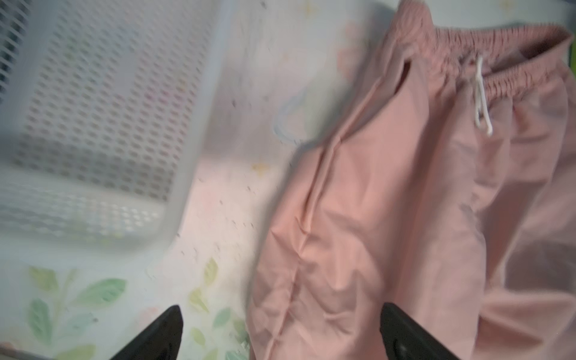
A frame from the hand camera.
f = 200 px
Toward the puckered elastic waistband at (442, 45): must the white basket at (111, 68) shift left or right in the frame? right
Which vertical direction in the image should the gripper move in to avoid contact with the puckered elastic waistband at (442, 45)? down
